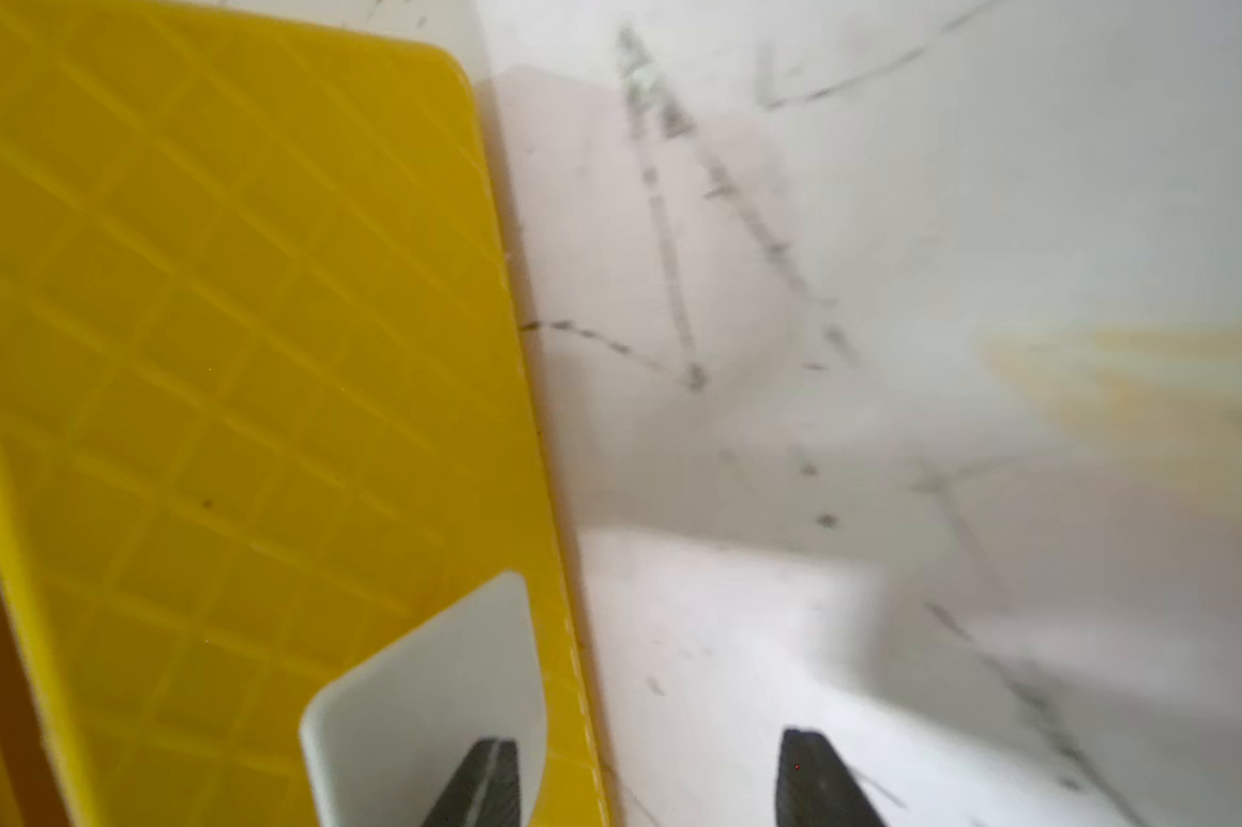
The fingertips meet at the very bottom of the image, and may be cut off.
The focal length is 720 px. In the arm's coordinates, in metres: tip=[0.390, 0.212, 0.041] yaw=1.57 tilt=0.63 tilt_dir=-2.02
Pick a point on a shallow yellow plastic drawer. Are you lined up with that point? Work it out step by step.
Shallow yellow plastic drawer: pixel (200, 315)
Spot straight below the gripper: (733, 673)
Offset right in the image ~ -0.043 m
Offset up in the image ~ 0.057 m
Image right, in the arm's axes = (cos(yaw), sin(yaw)) = (cos(1.57), sin(1.57)) = (0.001, 1.000)
Image up, in the arm's axes = (-sin(yaw), cos(yaw)) = (-1.000, 0.001)
Move = offset right * image right + offset up * image up = -0.043 * (0.001, 1.000) + 0.057 * (-1.000, 0.001) = (-0.057, -0.043) m
Goal = tip + move = (0.390, 0.212) + (-0.057, -0.043) = (0.333, 0.169) m
Distance to move = sqrt((-0.057)**2 + (-0.043)**2) = 0.071 m
Lined up (within 0.02 m)? 0.071 >= 0.02, so no
